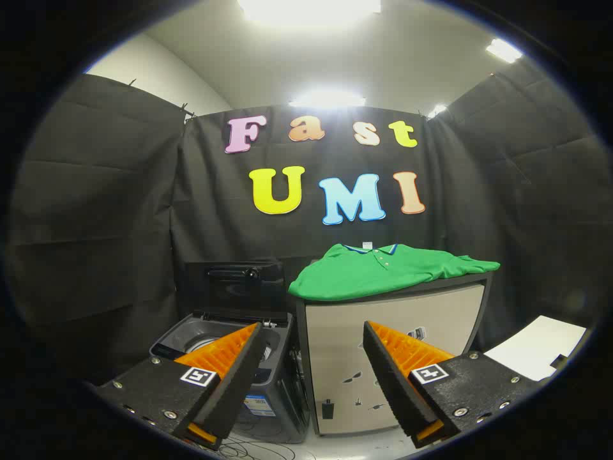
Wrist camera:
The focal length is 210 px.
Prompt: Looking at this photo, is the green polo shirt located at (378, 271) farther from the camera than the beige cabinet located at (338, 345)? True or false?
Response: true

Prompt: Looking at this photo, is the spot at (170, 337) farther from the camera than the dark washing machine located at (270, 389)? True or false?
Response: true

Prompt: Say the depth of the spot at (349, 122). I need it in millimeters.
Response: 1204 mm

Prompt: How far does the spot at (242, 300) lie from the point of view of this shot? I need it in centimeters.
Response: 62.1 cm

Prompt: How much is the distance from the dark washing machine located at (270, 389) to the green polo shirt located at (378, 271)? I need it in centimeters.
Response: 41.1 cm

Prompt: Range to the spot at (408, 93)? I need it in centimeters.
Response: 208.8 cm

